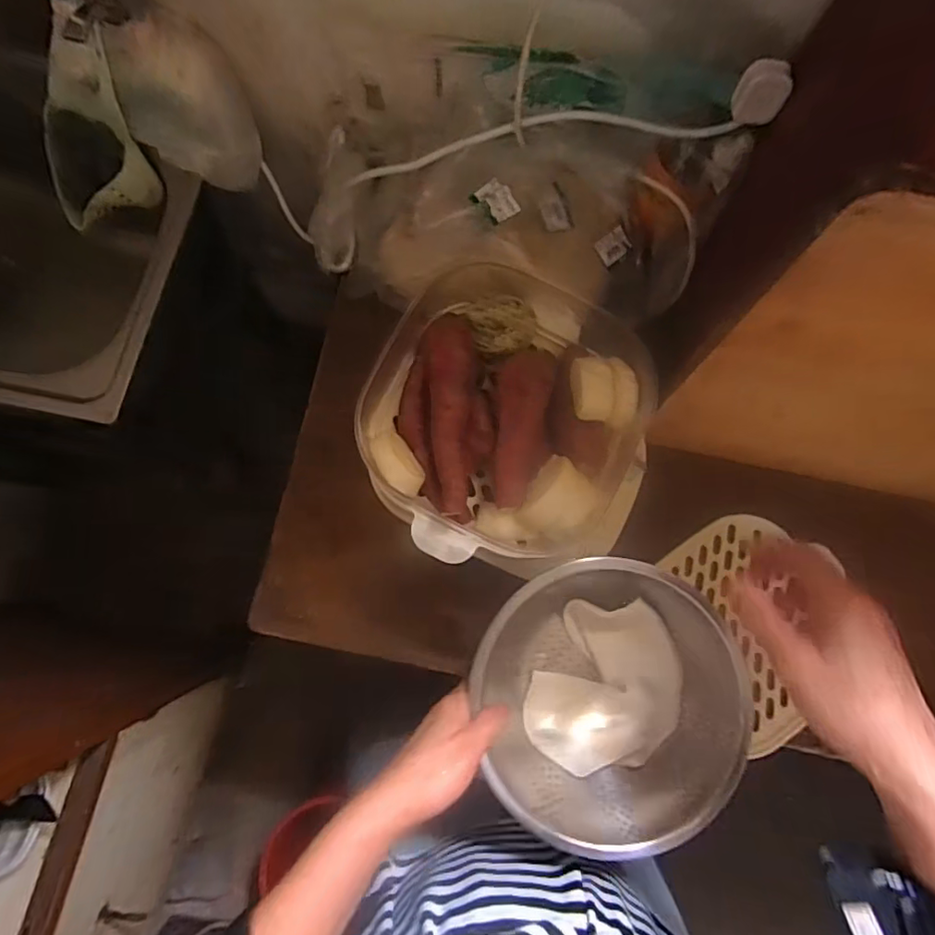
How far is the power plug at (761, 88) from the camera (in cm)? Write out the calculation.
Edge pixels: (762, 58), (762, 126)
Physical span ≈ 6.0 cm
Span in the image = 126 - 58 = 68 px
Focal length ≈ 560 px
Distance = focal length * physical span / span in the image = 560 * 6.0 / 68 = 49.4 cm
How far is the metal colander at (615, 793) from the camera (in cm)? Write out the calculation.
Edge pixels: (609, 556), (609, 861)
Physical span ≈ 26.6 cm
Span in the image = 861 - 556 = 305 px
Distance = focal length * physical span / span in the image = 560 * 26.6 / 305 = 48.8 cm
